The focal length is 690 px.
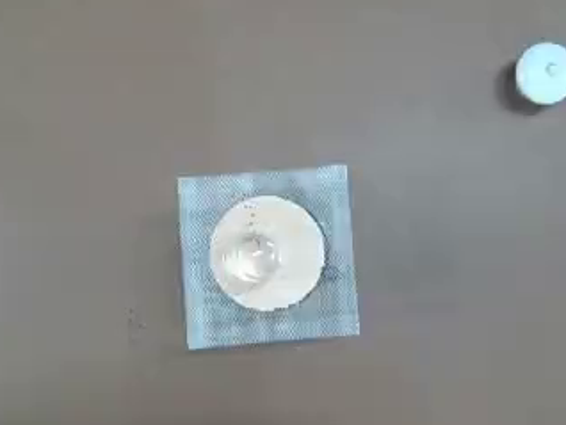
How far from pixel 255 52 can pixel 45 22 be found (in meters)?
0.196

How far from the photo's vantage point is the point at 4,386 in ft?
2.070

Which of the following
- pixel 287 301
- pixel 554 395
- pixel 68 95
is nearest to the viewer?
pixel 287 301

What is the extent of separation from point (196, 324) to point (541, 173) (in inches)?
13.32

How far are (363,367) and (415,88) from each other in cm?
25.7

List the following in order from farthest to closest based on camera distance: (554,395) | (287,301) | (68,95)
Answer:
(68,95) > (554,395) > (287,301)

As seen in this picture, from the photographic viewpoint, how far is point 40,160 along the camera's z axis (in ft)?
2.108

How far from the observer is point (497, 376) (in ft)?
2.001

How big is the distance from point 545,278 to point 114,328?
39.4cm

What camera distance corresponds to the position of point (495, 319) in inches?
24.14

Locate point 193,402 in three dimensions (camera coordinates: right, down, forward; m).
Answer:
(-0.083, 0.175, 0.622)

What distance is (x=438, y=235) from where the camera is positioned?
24.43 inches

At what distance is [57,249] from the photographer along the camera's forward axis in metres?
0.637

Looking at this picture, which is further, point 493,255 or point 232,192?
point 493,255

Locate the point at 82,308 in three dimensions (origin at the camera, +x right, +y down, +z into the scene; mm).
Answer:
(-185, 89, 632)

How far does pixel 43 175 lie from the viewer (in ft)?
2.105

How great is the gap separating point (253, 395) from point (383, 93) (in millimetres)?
299

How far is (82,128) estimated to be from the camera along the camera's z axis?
2.108ft

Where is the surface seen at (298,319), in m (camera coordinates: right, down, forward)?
(0.011, 0.079, 0.501)

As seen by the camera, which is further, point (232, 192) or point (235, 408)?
point (235, 408)

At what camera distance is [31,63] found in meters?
0.649

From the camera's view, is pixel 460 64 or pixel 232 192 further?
pixel 460 64

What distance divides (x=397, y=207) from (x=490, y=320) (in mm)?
132
